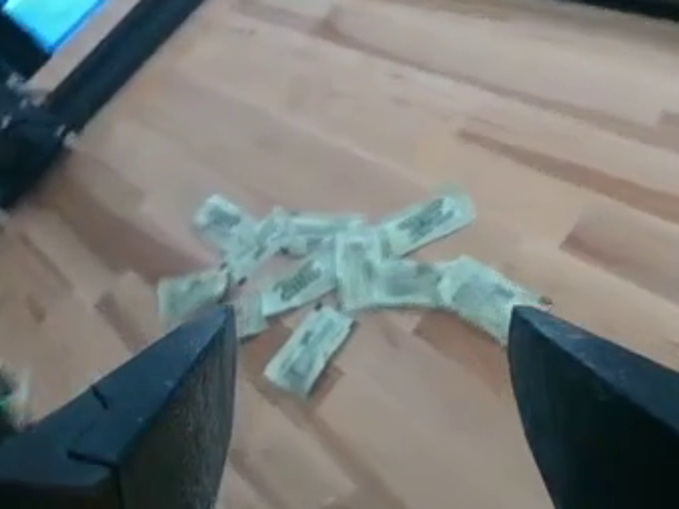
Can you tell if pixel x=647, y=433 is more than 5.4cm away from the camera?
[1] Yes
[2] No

[1]

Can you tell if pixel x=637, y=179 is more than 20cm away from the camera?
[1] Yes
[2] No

[1]

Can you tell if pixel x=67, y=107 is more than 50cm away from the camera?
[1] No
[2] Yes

[2]

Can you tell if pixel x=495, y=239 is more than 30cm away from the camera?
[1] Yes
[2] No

[1]

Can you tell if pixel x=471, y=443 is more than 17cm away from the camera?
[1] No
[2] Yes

[2]

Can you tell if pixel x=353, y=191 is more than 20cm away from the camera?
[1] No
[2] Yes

[2]

